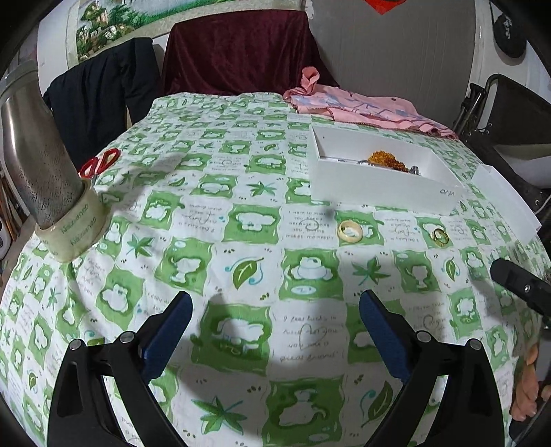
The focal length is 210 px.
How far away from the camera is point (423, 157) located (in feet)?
0.791

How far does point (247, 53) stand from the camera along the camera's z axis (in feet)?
1.416

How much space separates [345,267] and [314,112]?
36.8 cm

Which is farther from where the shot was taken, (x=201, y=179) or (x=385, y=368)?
(x=201, y=179)

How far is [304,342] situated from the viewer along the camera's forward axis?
114 mm

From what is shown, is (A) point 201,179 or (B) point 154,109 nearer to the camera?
(A) point 201,179

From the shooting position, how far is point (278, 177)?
225 millimetres

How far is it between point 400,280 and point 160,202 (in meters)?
0.227

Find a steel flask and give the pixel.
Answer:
[34, 155]

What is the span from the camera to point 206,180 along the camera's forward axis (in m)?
0.219

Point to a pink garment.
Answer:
(362, 108)

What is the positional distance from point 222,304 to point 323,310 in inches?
2.60

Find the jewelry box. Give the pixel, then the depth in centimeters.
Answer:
(382,179), 17.9 centimeters

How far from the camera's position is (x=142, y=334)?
66 mm

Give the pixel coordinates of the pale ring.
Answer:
[350, 231]

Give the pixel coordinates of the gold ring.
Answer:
(440, 236)

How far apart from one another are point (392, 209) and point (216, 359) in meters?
0.211

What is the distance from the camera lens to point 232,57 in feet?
1.446

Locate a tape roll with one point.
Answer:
(74, 227)

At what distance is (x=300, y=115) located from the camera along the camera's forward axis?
0.376 meters

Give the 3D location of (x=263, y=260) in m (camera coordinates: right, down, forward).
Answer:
(-0.010, 0.019, 0.154)

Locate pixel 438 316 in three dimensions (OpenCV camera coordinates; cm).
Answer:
(12.6, 6.5, 12.0)
